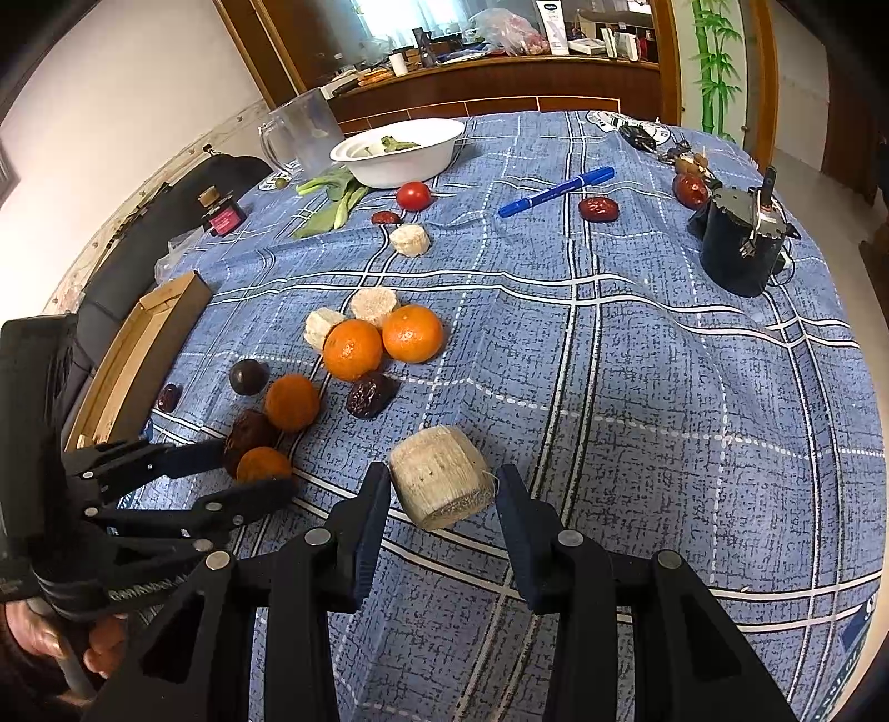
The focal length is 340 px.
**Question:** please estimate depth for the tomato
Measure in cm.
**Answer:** 27.5

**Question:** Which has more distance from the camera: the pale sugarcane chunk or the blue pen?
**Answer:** blue pen

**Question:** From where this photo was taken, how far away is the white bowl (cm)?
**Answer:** 26.5

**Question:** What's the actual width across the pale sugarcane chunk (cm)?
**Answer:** 3.2

